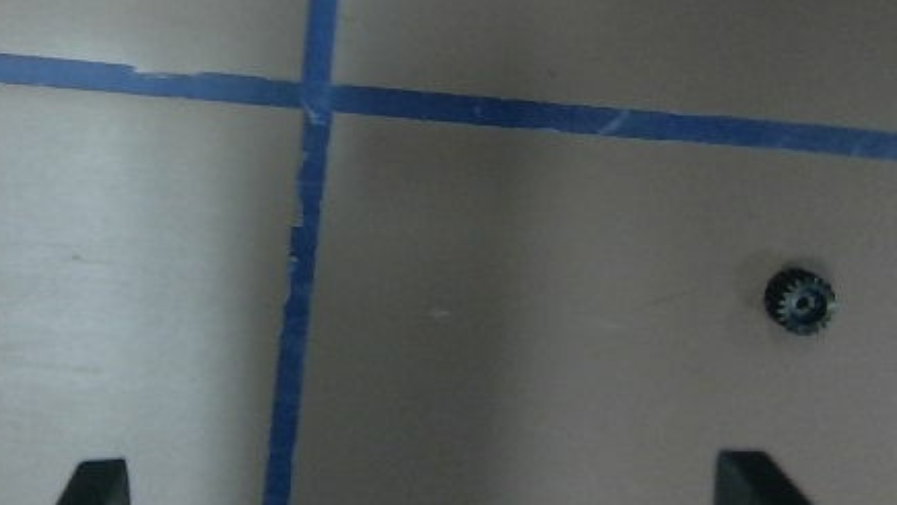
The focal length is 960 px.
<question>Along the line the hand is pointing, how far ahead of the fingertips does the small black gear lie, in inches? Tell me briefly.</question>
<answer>6.9 in in the pointing direction.</answer>
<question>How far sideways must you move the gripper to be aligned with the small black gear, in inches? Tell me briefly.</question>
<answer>Approximately 5.8 in right.</answer>
